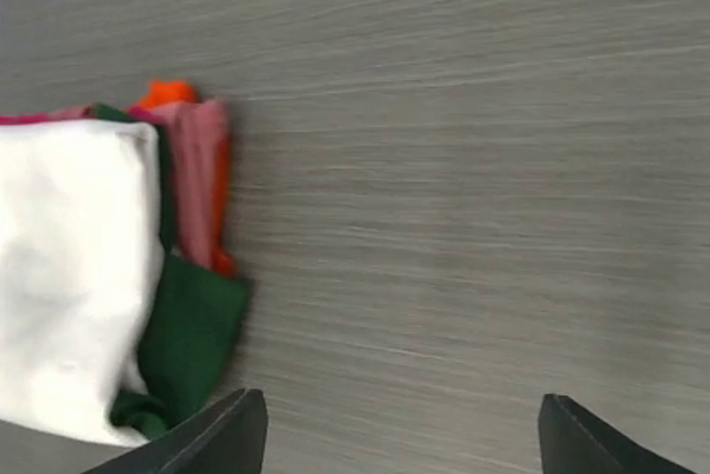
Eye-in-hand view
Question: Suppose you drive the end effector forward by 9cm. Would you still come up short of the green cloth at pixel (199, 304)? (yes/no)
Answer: yes

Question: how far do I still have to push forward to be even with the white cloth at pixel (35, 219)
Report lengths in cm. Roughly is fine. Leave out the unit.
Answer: 25

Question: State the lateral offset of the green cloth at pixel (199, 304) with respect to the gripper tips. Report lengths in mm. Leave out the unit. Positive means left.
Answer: 140

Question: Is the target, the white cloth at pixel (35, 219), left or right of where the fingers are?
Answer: left

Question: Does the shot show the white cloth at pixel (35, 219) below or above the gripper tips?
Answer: above

